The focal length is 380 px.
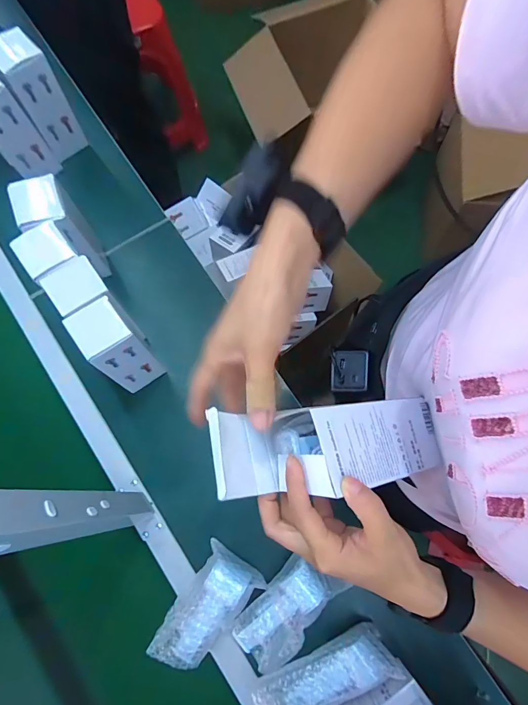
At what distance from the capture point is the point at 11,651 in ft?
2.009

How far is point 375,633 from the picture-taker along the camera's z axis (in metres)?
0.501

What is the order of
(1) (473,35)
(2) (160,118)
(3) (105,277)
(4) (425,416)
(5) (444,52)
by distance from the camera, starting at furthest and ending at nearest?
1. (2) (160,118)
2. (3) (105,277)
3. (4) (425,416)
4. (5) (444,52)
5. (1) (473,35)

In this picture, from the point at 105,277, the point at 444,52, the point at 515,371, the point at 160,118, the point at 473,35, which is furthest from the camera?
the point at 160,118

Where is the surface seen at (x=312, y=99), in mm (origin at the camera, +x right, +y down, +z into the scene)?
(189, -920, 1649)

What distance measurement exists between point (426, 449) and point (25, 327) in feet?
2.398

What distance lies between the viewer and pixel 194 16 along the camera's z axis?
223.4 cm

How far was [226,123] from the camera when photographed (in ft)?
6.286

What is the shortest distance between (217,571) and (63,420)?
1.424 feet

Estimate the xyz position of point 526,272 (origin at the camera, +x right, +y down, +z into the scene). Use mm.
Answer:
(138, -38, 206)

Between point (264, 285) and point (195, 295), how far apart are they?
1.752ft

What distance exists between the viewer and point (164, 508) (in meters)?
0.620

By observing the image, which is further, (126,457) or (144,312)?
(144,312)

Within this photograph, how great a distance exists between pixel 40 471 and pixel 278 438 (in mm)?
541

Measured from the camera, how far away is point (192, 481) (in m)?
0.666

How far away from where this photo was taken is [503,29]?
0.736ft

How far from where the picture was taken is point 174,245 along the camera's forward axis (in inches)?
31.79

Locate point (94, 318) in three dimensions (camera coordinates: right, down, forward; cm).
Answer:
(-23.2, -3.6, 55.5)

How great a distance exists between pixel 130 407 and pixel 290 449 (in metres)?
0.446

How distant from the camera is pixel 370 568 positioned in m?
0.266

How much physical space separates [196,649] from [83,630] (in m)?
0.367

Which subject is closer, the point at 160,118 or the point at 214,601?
the point at 214,601

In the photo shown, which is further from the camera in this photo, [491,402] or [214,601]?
[214,601]
